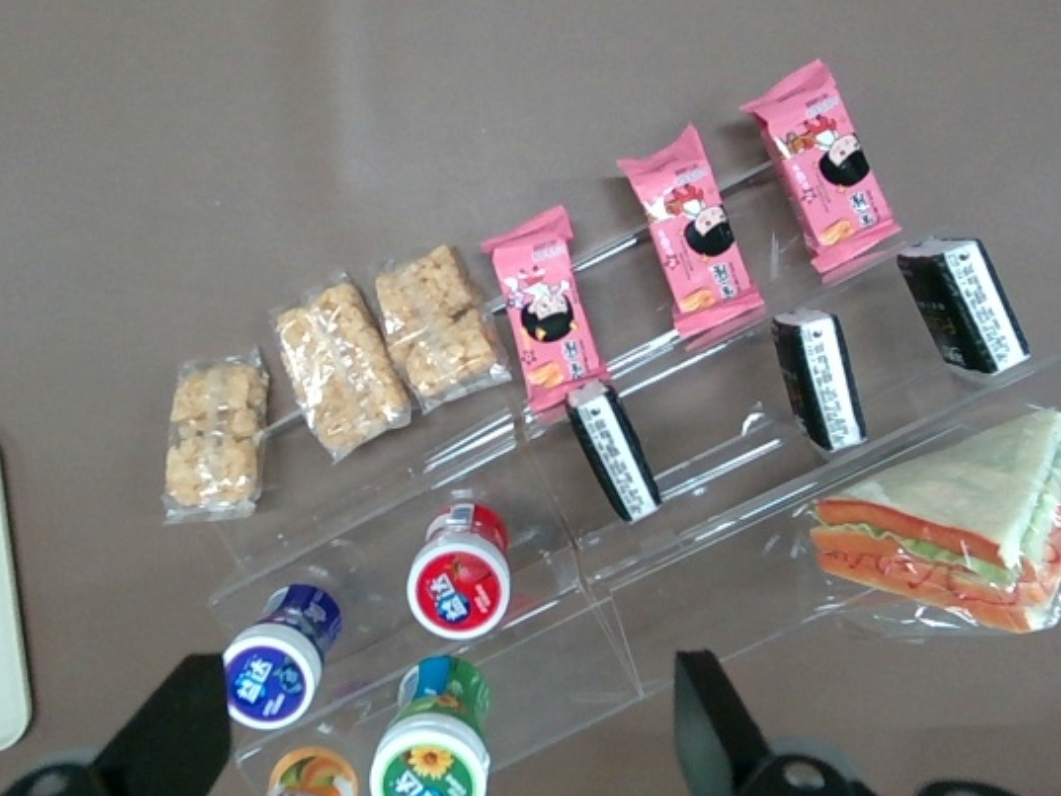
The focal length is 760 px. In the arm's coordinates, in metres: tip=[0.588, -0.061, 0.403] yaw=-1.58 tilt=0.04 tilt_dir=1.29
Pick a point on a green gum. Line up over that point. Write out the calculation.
Green gum: at (435, 767)
Going straight down, the gripper lands at: (518, 405)
Error right in the image ≈ -0.035 m
Error up in the image ≈ -0.140 m
Image right, in the arm's axes = (cos(yaw), sin(yaw)) = (cos(-1.58), sin(-1.58)) = (-0.009, -1.000)
Image up, in the arm's axes = (-sin(yaw), cos(yaw)) = (1.000, -0.009)
Move = error right * image right + error up * image up = -0.035 * (-0.009, -1.000) + (-0.140) * (1.000, -0.009) = (-0.140, 0.036) m
New position = tip + move = (0.588, -0.061) + (-0.140, 0.036) = (0.448, -0.025) m
Length of the move = sqrt((-0.140)^2 + 0.036^2) = 0.145 m
Already lined up (within 0.02 m)? 0.145 >= 0.02, so no
